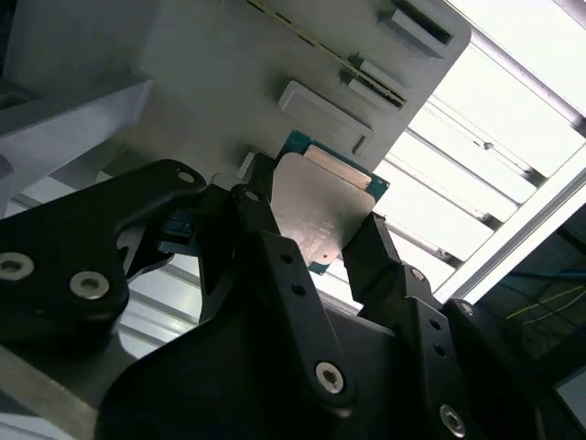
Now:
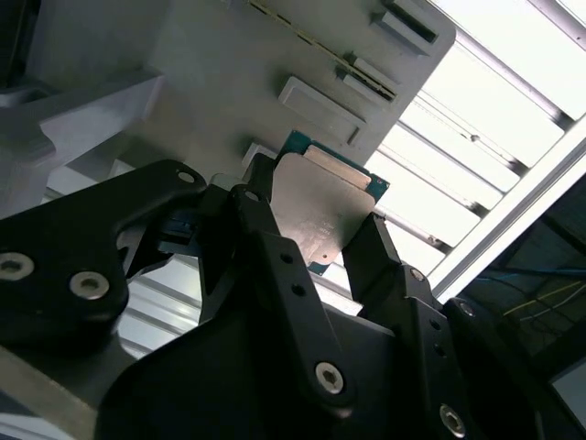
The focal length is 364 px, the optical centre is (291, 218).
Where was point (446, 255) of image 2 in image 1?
[455, 269]
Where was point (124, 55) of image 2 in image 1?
[109, 57]
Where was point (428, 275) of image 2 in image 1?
[436, 290]
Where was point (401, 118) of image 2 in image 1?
[410, 125]
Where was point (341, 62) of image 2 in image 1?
[346, 65]
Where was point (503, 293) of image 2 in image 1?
[505, 297]
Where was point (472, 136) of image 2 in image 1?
[486, 143]
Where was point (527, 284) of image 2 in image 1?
[530, 288]
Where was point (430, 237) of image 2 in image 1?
[439, 250]
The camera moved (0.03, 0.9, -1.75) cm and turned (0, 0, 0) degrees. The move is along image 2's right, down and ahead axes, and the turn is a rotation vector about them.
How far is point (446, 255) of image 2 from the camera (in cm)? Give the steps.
Match in image 1: (455, 269)
Lens distortion: small
Without the rotation = (455, 269) rotated by (0, 0, 0) degrees = (455, 269)
Parallax in y = 269 − 255 = 14 px
Pixels from centre = 269 − 218 = 51 px
Depth = (focal length × move down − pixels from centre × move ahead) ÷ parallax = (364 × 0.9 − 51 × (-1.75)) ÷ 14 = (327.6 − (-89.25)) ÷ 14 = 416.85 ÷ 14 = 29.8 cm
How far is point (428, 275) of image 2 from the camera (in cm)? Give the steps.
Match in image 1: (436, 290)
Lens distortion: small
Without the rotation = (436, 290) rotated by (0, 0, 0) degrees = (436, 290)
Parallax in y = 290 − 275 = 15 px
Pixels from centre = 290 − 218 = 72 px
Depth = (focal length × move down − pixels from centre × move ahead) ÷ parallax = (364 × 0.9 − 72 × (-1.75)) ÷ 15 = (327.6 − (-126)) ÷ 15 = 453.6 ÷ 15 = 30.2 cm
